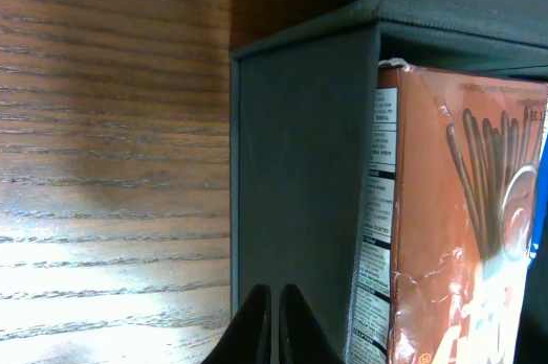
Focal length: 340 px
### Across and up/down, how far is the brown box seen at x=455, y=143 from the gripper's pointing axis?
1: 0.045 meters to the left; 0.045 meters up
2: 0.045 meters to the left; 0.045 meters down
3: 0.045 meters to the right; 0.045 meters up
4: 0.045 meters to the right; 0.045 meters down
3

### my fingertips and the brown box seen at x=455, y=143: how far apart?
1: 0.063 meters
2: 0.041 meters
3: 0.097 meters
1

